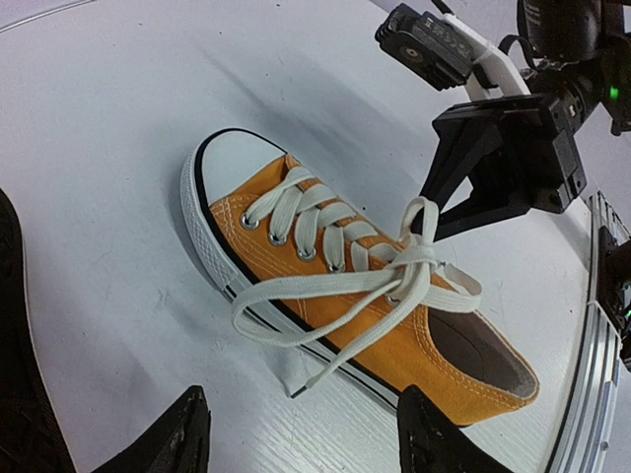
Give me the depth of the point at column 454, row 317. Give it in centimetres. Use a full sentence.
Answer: The depth of the point at column 454, row 317 is 16.3 centimetres.
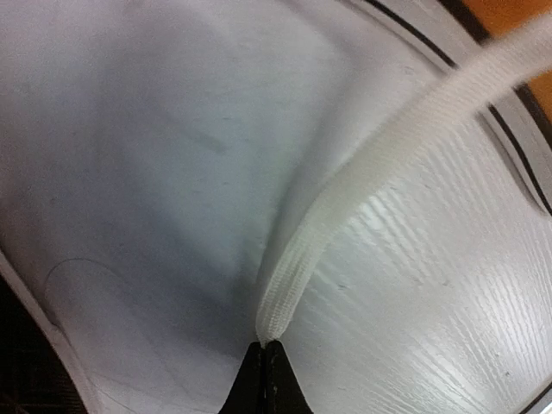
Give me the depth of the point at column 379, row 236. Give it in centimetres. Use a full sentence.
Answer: The depth of the point at column 379, row 236 is 8.5 centimetres.
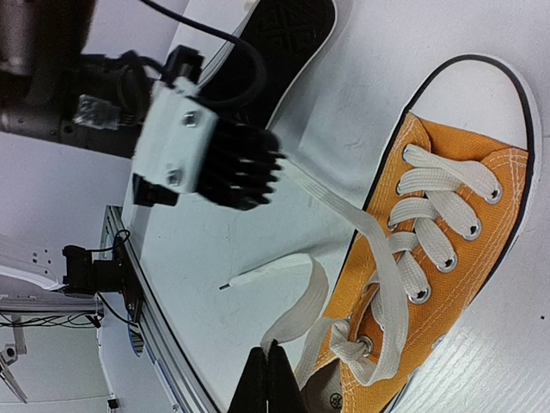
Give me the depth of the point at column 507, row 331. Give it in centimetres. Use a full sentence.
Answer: The depth of the point at column 507, row 331 is 11.2 centimetres.
